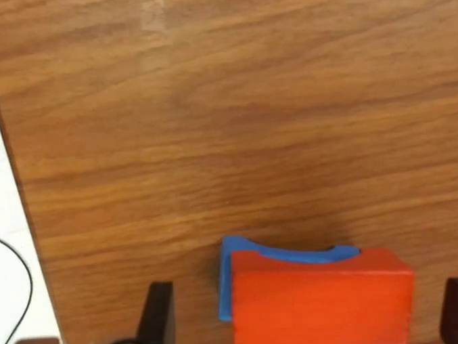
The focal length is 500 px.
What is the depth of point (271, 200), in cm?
21.8
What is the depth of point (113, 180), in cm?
21.5
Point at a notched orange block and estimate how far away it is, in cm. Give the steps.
Position in the image: (330, 307)
Edge pixels: (232, 302), (411, 299)
Size in pixels = √((411 − 232)² + (302 − 299)²) = 179 px
Physical size ≈ 6.2 cm
Depth = focal length × physical size ÷ size in pixels = 500 × 6.2 ÷ 179 = 17.3 cm
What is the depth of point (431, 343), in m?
0.237
